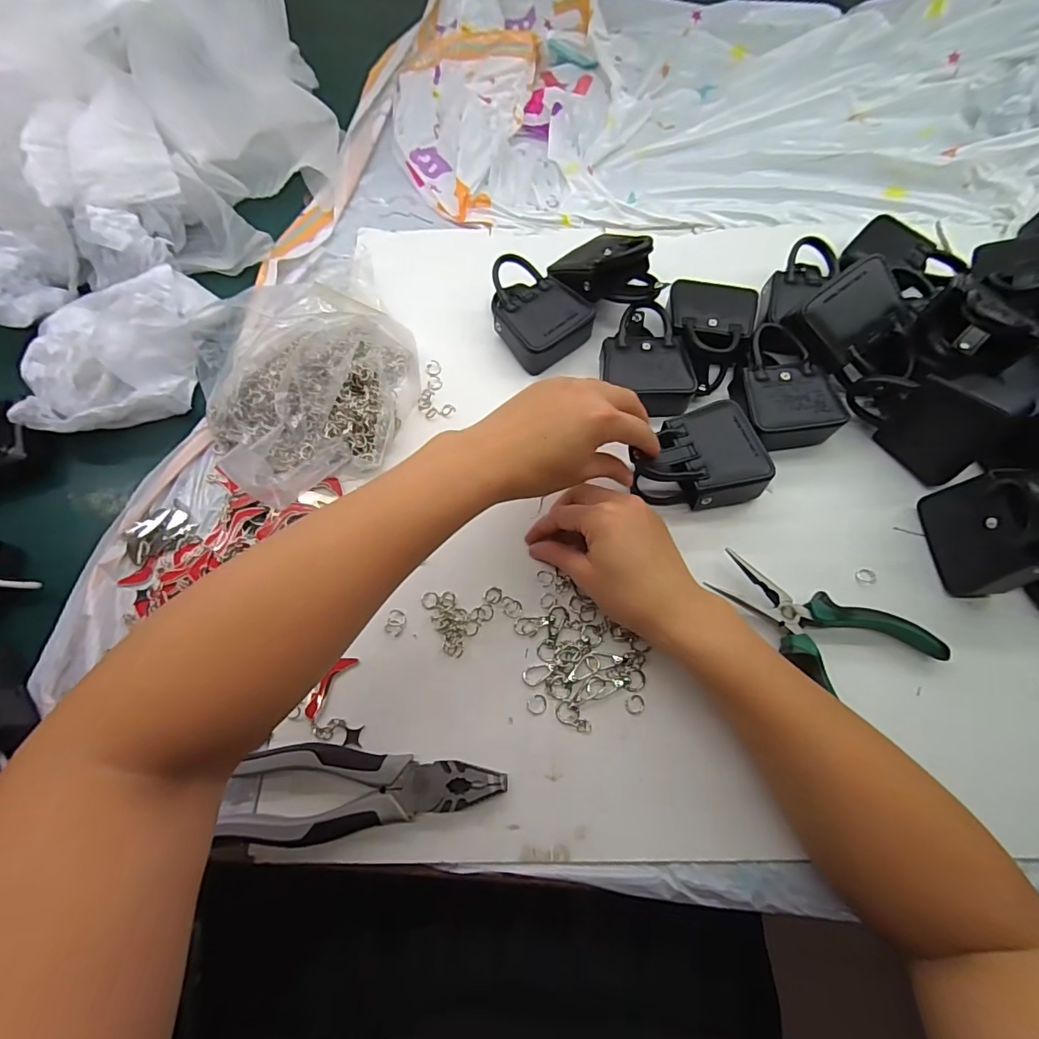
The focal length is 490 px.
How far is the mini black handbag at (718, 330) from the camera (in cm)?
43.0
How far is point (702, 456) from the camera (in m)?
0.36
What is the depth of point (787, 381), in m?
0.39
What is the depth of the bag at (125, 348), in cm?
41.9
